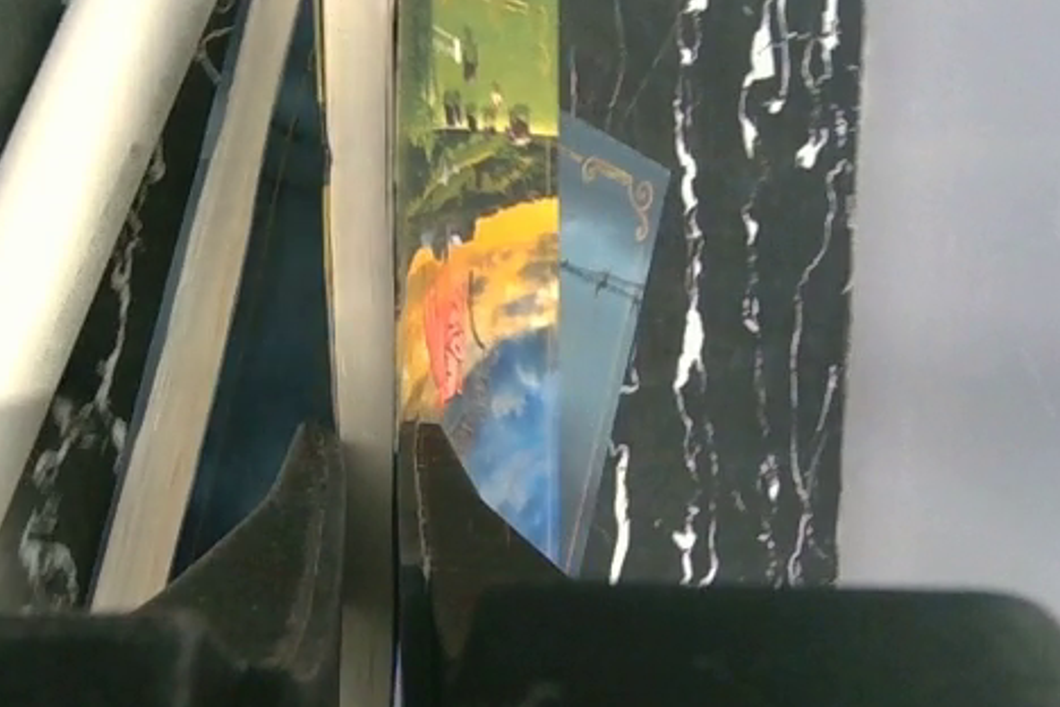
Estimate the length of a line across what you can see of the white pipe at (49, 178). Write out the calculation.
Actual span ≈ 2.4 cm
Endpoints: (1, 158), (127, 211)
Span in pixels = √((127 − 1)² + (211 − 158)²) = 137 px
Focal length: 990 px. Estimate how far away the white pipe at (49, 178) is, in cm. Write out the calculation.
Depth = focal length × actual span ÷ span in pixels = 990 × 2.4 ÷ 137 = 17.3 cm
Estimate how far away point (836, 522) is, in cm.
42.8
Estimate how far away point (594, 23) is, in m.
0.300
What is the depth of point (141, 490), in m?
0.208
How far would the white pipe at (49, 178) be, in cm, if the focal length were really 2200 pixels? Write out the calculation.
Depth = focal length × actual span ÷ span in pixels = 2200 × 2.4 ÷ 137 = 38.5 cm
